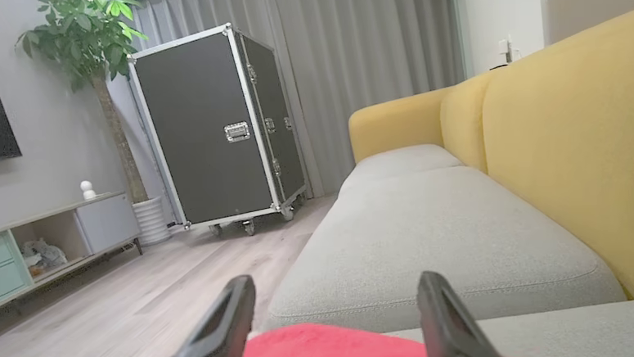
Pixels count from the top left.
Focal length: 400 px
Question: Which sits further from the lens, the spot at pixel x=498, y=29 or the spot at pixel x=148, y=147?
Answer: the spot at pixel x=148, y=147

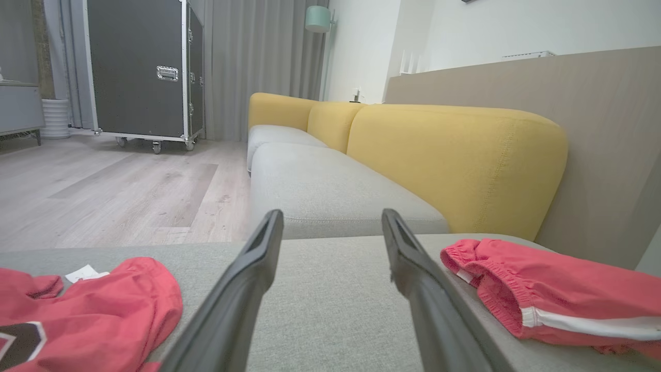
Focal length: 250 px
Question: Which sits further from the lens, the spot at pixel x=412, y=161 or the spot at pixel x=423, y=323?
Answer: the spot at pixel x=412, y=161

